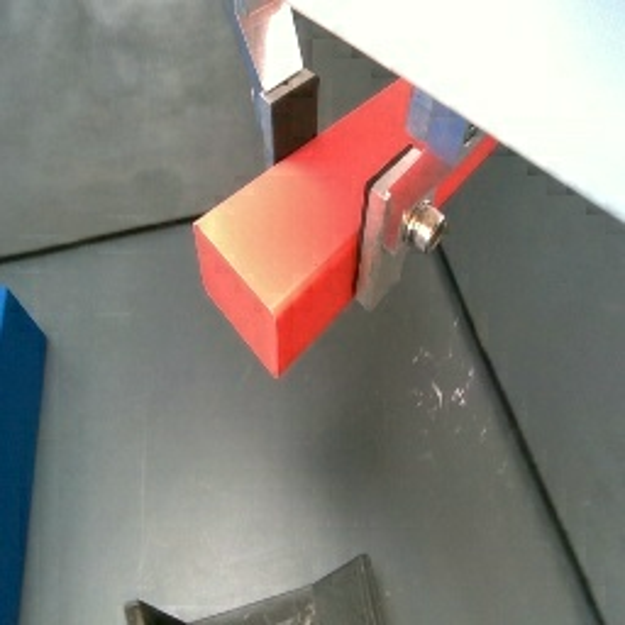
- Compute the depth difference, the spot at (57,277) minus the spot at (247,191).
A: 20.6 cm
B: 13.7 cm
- A: 20.6 cm
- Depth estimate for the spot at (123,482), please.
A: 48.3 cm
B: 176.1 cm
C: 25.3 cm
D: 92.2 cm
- C: 25.3 cm
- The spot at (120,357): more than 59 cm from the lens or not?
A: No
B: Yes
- A: No
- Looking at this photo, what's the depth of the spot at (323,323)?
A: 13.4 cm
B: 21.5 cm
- A: 13.4 cm
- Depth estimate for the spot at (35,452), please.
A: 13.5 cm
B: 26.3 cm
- B: 26.3 cm
